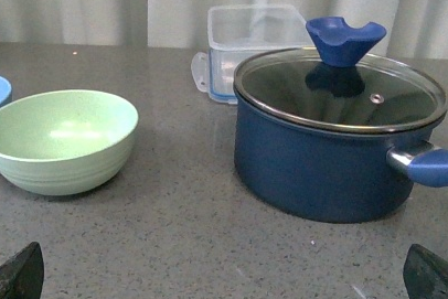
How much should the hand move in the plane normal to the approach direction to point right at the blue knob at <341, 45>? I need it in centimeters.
Right by 11.5 centimeters / down by 2.5 centimeters
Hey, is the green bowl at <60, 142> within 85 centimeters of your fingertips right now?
Yes
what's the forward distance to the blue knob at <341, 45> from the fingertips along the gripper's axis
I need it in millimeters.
258 millimeters
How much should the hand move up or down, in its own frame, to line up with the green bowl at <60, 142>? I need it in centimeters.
Down by 14.0 centimeters
